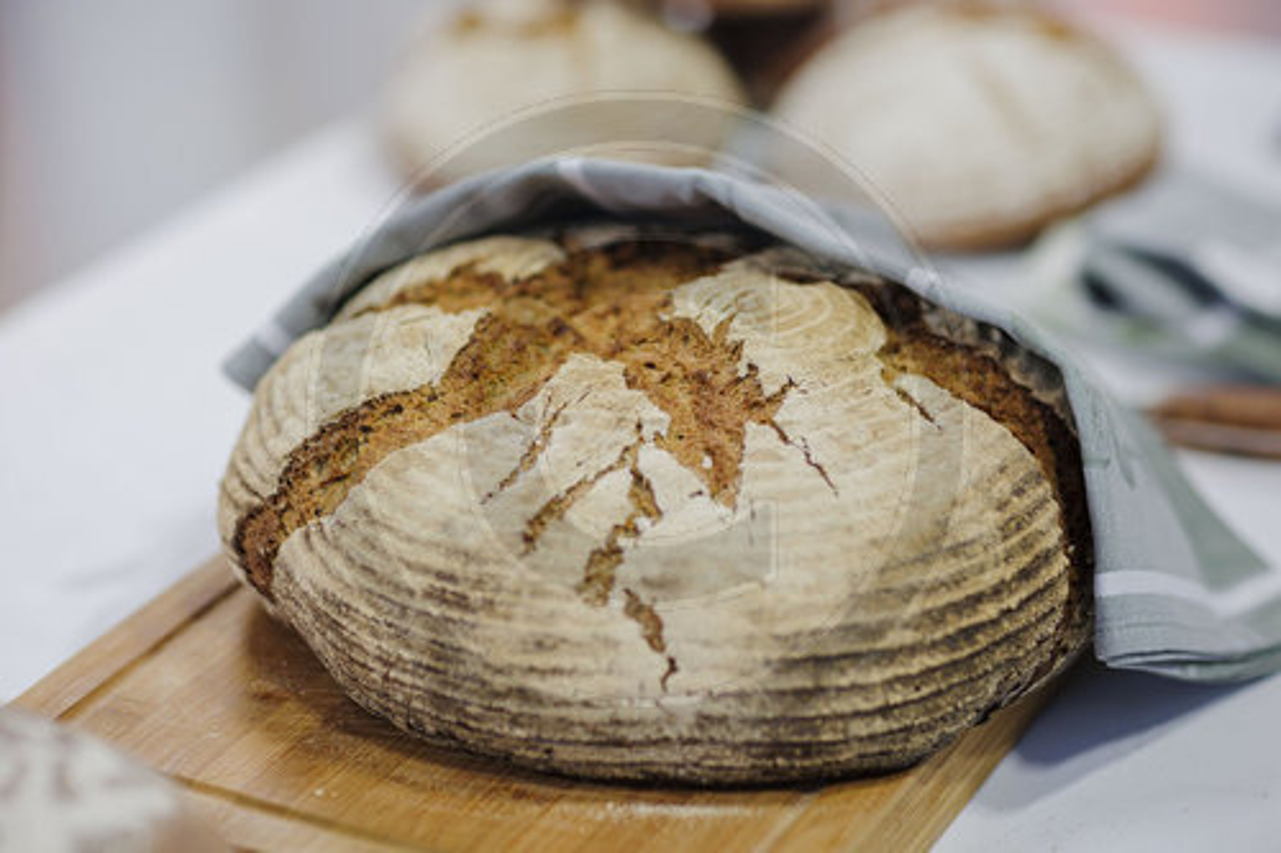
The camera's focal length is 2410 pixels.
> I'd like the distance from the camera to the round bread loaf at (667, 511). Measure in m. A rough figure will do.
0.66 m.
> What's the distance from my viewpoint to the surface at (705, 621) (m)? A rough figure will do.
0.65 m.
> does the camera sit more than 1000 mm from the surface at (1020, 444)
No.
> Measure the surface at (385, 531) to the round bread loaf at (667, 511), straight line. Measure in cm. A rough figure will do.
8 cm.
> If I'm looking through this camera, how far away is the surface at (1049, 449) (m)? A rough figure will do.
0.71 m.
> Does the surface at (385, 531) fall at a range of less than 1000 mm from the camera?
Yes.
